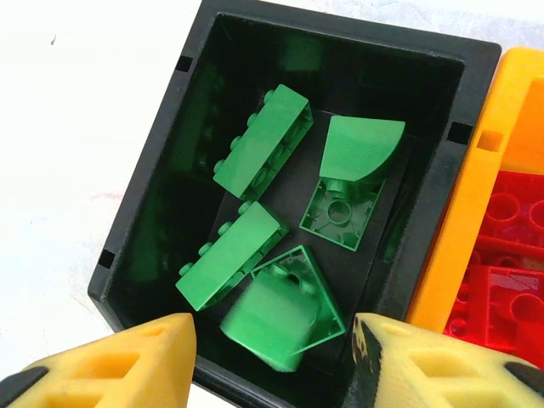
How far is the orange bin at (497, 119) beyond where the jaws currently end, along the gripper axis?
44mm.
In image space from the wrist cam, does the gripper go up or down toward the orange bin at (497, 119)?
Up.
Relative to my gripper, is the orange bin at (497, 119) on the left or the right?
Right.
